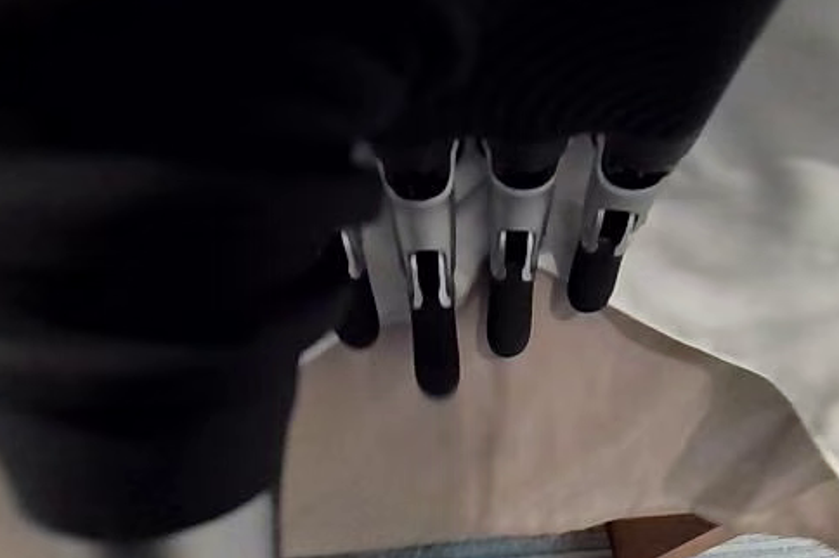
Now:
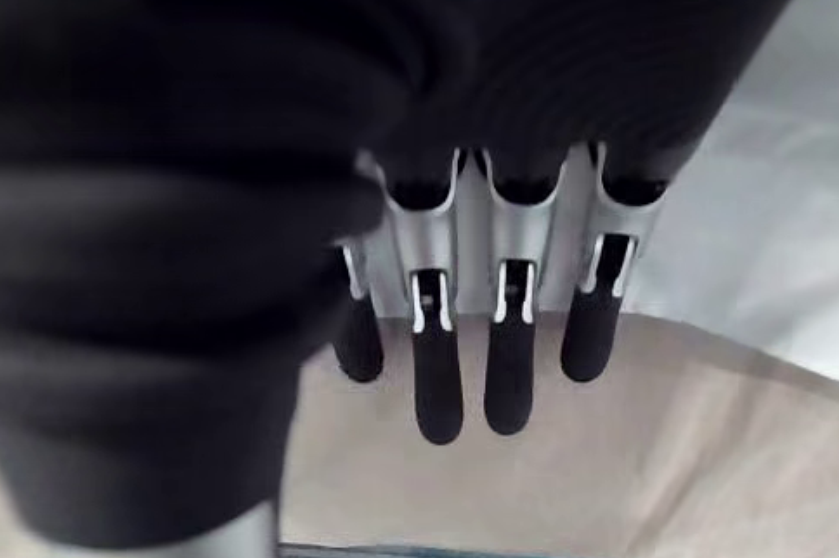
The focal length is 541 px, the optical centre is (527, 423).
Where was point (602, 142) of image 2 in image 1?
on the gripper
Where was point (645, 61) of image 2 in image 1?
on the gripper
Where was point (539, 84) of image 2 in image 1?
on the gripper
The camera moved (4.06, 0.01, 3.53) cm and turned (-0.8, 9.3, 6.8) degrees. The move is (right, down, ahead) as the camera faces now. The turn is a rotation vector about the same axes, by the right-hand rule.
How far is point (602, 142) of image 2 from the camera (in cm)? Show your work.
Match in image 1: it moves with the camera, so can't triangulate
Depth: about 7.5 cm
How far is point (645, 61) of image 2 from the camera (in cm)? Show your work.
Match in image 1: it moves with the camera, so can't triangulate
Depth: about 5.5 cm
